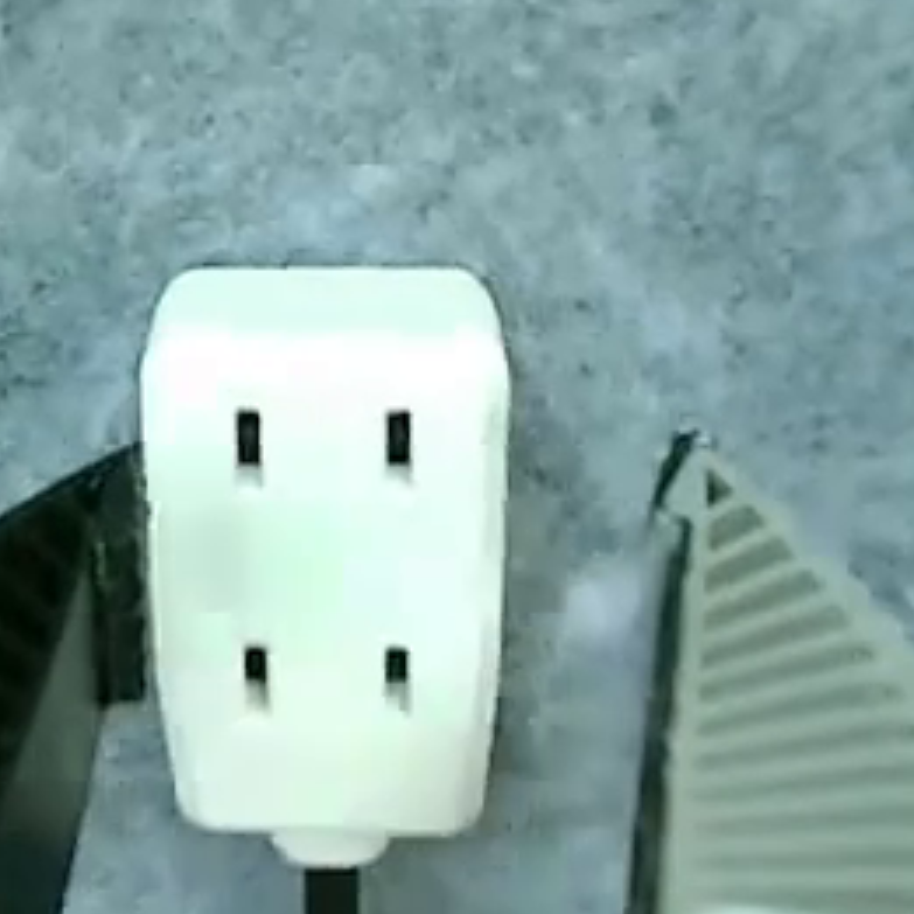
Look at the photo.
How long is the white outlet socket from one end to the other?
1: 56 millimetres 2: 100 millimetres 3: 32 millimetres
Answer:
1: 56 millimetres
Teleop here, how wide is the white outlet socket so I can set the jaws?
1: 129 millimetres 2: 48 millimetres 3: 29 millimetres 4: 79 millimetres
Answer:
3: 29 millimetres
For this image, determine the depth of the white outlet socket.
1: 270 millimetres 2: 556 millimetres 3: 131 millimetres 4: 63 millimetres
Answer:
3: 131 millimetres
